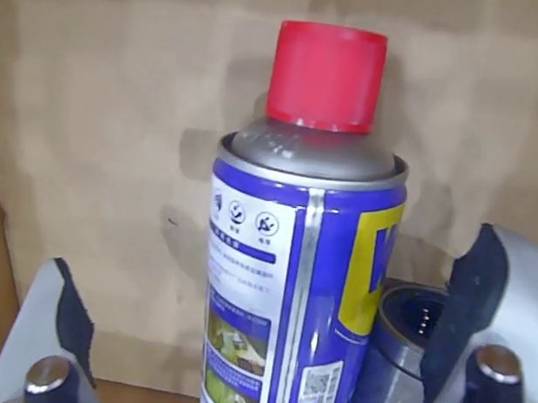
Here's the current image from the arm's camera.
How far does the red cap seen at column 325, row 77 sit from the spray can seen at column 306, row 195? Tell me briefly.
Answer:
Around 1.2 inches, point to point.
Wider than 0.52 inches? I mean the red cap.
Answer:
Yes
